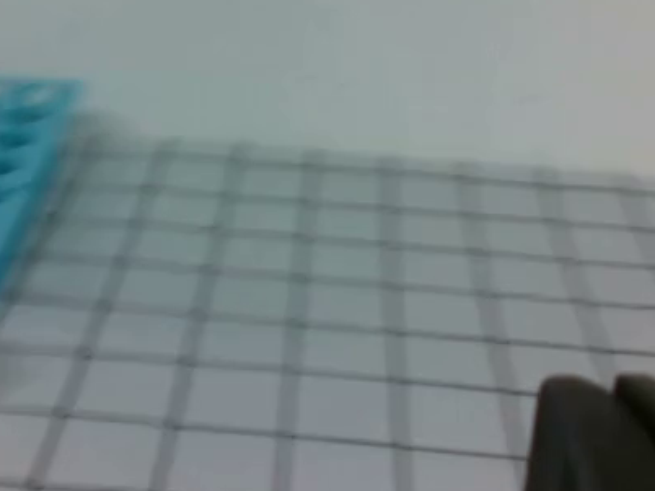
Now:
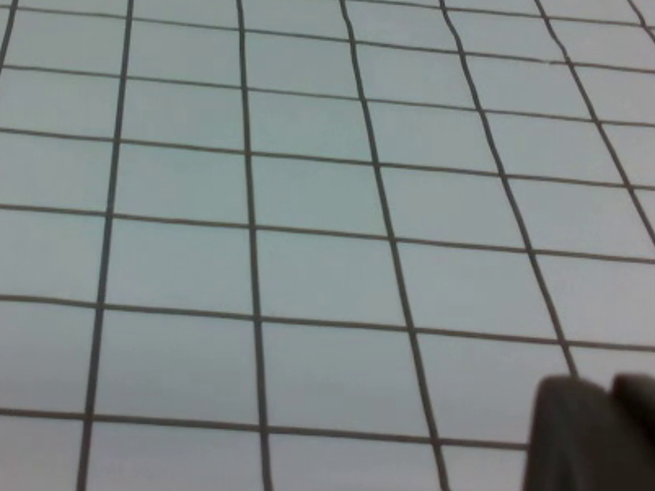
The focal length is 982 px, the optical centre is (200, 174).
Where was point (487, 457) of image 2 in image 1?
out of view
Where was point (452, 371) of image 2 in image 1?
out of view
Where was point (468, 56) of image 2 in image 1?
hidden
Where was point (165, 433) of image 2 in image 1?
out of view
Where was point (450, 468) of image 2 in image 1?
out of view
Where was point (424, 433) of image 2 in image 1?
out of view
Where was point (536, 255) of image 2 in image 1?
out of view
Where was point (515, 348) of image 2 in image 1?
out of view
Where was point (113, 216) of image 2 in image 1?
out of view
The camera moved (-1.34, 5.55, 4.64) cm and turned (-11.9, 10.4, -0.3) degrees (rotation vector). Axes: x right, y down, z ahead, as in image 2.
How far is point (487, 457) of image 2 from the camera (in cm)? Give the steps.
Match in image 1: out of view, so can't triangulate
Depth by eye ≈ 25.6 cm
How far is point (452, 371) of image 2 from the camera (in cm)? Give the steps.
Match in image 1: out of view, so can't triangulate
Depth by eye ≈ 27.5 cm
